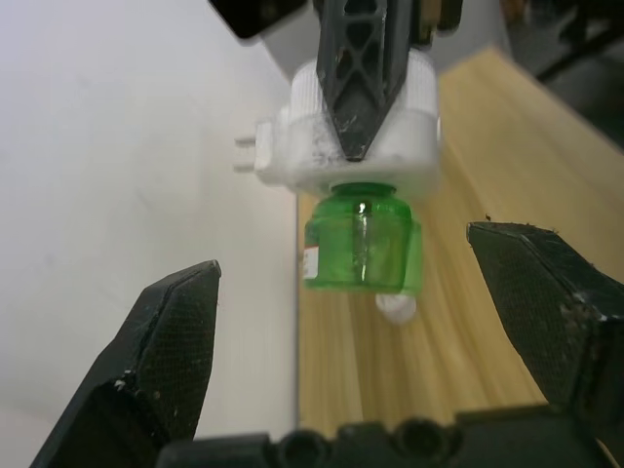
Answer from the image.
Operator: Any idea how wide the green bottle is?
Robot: 1.3 inches
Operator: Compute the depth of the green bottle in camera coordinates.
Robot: 4.3 inches
